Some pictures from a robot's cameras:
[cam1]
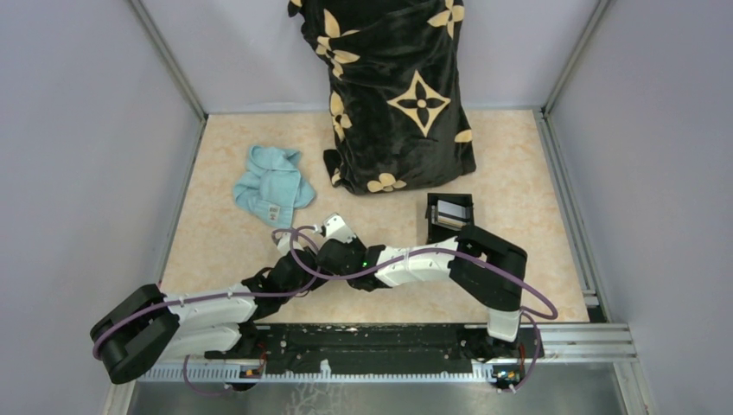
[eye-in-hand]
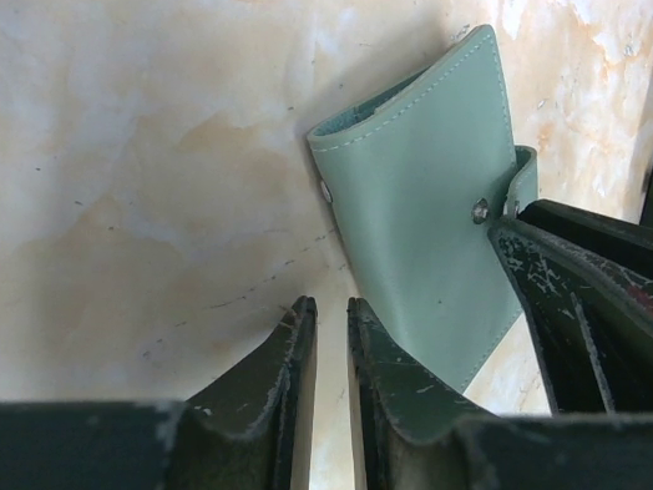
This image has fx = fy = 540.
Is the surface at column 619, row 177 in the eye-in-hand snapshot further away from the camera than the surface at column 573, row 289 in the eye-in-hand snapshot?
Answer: Yes
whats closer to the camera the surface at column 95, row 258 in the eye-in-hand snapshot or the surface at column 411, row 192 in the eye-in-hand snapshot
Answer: The surface at column 95, row 258 in the eye-in-hand snapshot
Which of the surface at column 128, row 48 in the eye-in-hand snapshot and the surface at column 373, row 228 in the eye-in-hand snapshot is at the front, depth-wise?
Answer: The surface at column 128, row 48 in the eye-in-hand snapshot
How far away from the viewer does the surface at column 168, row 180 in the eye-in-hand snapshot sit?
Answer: 119 mm
